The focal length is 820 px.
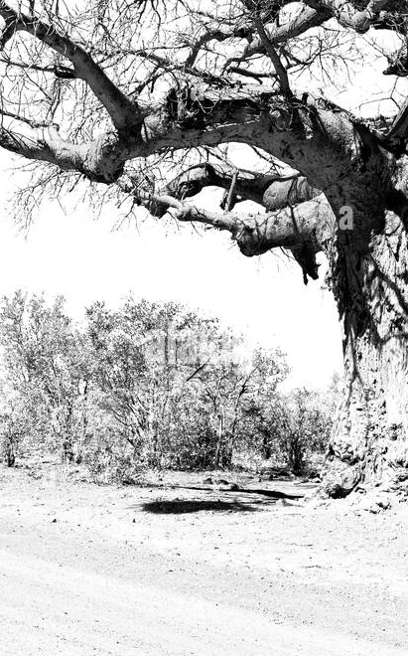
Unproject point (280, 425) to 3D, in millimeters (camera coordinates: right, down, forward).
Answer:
(1694, 2183, 18191)

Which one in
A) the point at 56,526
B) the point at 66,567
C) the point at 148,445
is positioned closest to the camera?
the point at 66,567

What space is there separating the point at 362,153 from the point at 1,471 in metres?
9.16

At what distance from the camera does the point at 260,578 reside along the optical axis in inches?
266

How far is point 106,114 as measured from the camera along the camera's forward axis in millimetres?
11579

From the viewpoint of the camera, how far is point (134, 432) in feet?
52.7

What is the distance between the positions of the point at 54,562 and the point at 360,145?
6.78m

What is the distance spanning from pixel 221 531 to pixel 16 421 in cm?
870

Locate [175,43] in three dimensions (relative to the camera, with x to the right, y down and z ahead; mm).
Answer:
(-341, -3324, 10005)

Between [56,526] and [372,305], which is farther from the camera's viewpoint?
[372,305]

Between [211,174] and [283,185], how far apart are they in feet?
3.78

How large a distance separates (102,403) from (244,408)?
3.23 meters

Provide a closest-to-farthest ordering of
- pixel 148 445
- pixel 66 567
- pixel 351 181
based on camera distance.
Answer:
1. pixel 66 567
2. pixel 351 181
3. pixel 148 445

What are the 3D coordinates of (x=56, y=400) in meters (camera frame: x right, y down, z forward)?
(-2.99, 1.47, 16.60)

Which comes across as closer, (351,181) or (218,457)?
(351,181)

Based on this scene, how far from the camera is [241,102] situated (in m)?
10.1

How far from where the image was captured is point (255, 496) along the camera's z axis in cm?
1269

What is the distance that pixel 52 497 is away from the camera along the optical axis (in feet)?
39.9

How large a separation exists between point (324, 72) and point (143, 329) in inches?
261

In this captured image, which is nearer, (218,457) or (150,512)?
(150,512)

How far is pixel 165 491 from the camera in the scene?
518 inches

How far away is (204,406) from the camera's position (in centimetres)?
1664

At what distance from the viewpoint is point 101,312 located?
1660 cm
